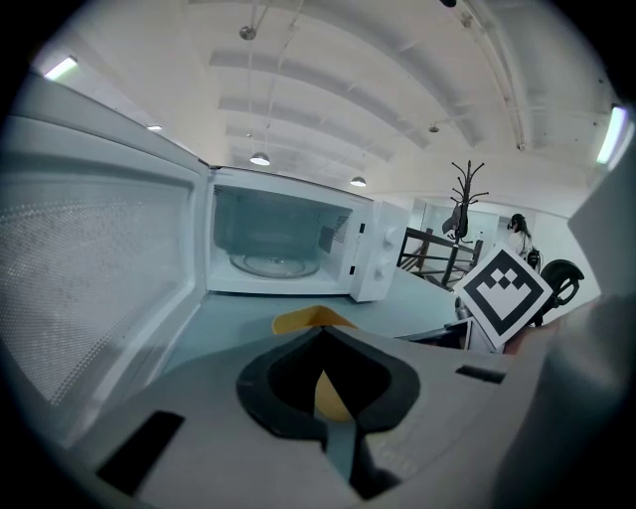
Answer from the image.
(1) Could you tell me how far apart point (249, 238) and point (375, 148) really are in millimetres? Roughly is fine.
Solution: 5218 millimetres
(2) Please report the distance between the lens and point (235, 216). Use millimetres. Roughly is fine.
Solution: 447 millimetres
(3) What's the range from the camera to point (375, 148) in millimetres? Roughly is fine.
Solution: 4046 millimetres
